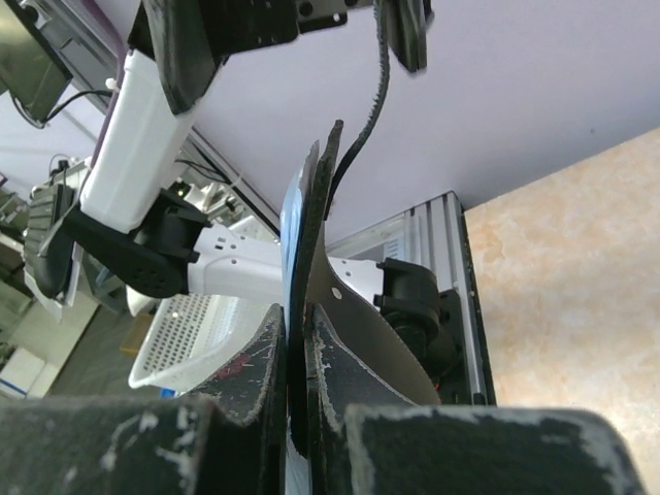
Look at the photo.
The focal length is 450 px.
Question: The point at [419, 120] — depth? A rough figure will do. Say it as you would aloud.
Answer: six hundred seventy-one millimetres

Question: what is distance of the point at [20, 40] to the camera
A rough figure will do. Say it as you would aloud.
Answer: five hundred eleven millimetres

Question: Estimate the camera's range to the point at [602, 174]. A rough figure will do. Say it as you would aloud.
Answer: five hundred eighty-five millimetres

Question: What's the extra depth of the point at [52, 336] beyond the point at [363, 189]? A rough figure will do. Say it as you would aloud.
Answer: three thousand three hundred thirty-four millimetres

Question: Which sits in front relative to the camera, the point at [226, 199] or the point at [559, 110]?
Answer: the point at [559, 110]

